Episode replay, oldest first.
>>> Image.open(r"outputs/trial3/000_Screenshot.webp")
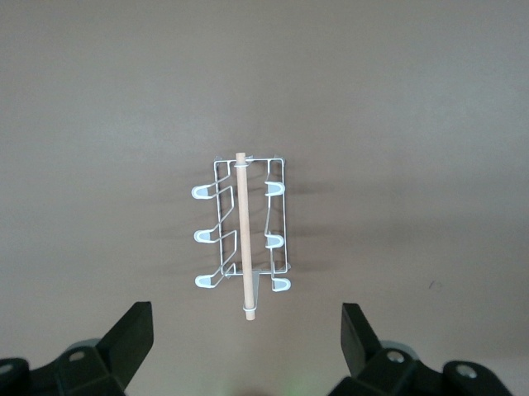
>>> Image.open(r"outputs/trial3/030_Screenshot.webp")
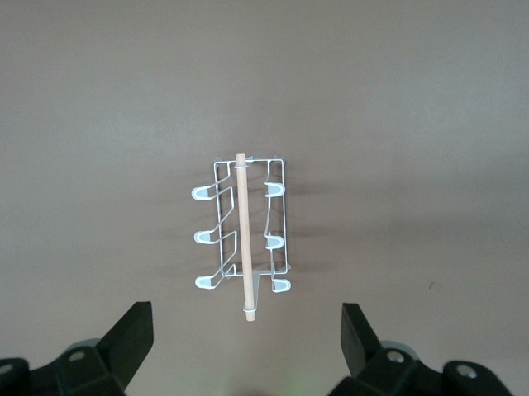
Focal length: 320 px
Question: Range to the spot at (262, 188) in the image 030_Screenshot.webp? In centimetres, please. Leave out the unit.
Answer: 62.5

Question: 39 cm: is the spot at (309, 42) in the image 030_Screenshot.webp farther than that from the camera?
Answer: yes

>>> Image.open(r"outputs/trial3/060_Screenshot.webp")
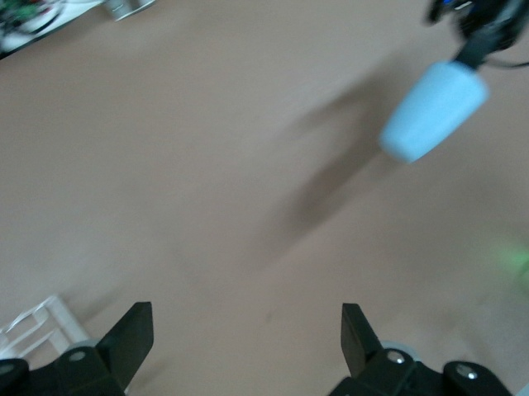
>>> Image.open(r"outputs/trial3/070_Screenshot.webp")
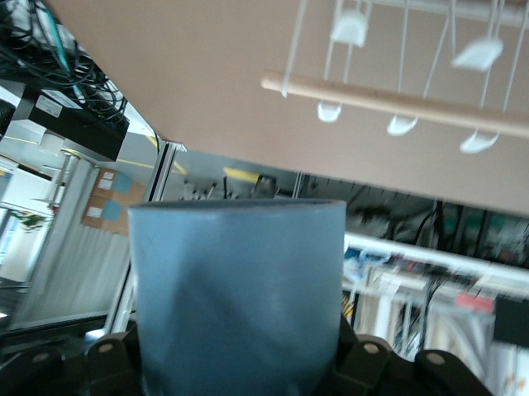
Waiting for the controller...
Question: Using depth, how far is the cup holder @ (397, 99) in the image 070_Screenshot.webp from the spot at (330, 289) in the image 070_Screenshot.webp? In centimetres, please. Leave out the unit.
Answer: 18.0

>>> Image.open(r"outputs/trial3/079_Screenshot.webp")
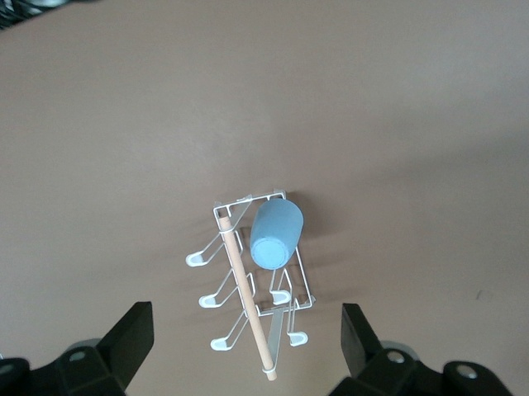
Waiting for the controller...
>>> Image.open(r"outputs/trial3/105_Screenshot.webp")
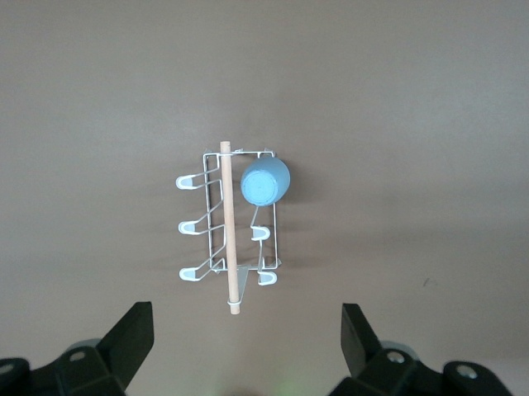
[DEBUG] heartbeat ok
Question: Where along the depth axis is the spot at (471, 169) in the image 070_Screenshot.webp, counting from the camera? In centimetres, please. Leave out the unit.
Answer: 67.7

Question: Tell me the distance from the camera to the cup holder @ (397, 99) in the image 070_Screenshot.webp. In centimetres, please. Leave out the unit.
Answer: 22.9

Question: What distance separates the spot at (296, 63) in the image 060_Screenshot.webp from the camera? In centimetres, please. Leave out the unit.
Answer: 66.9

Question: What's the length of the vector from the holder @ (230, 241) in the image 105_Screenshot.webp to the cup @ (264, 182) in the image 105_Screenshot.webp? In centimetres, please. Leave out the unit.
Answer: 9.5

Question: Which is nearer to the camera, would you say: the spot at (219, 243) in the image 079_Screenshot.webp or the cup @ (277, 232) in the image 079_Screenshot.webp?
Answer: cup @ (277, 232) in the image 079_Screenshot.webp

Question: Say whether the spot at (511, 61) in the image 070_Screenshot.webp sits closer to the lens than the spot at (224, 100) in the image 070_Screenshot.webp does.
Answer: yes

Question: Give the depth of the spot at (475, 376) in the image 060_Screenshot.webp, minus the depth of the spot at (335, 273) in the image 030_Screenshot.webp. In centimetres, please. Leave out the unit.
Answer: -55.7

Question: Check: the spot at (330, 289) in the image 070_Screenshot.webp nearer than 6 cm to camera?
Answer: no

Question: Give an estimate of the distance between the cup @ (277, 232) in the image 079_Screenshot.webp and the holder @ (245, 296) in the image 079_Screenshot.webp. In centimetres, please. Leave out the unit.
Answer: 9.6

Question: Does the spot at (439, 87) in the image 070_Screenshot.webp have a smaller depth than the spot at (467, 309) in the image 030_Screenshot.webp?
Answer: yes

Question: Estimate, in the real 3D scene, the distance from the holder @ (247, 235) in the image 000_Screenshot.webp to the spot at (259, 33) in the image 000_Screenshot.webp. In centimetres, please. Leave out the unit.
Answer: 37.8

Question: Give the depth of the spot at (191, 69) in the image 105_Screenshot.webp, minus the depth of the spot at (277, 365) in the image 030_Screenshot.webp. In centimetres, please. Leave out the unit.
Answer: -9.6

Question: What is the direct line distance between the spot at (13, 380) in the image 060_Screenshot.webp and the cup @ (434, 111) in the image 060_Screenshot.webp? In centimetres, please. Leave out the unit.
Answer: 46.4

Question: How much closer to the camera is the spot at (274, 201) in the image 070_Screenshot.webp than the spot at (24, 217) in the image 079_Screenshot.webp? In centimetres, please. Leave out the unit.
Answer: 55.3

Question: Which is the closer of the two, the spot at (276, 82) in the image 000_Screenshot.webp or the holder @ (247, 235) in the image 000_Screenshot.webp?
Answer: holder @ (247, 235) in the image 000_Screenshot.webp

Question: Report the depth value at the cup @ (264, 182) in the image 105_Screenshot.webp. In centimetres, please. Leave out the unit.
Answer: 45.4

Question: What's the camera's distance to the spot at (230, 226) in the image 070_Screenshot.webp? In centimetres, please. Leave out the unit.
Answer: 8.1

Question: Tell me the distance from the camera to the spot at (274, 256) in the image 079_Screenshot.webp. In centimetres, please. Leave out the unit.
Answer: 43.3

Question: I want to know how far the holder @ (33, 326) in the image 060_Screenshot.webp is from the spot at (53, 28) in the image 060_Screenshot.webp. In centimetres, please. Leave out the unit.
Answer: 54.3

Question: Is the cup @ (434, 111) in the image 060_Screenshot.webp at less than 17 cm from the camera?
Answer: no

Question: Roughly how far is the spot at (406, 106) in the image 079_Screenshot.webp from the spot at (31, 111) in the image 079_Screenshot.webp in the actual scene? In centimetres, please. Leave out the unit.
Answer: 67.7

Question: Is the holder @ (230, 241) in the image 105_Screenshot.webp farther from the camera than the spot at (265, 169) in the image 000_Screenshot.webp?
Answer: no

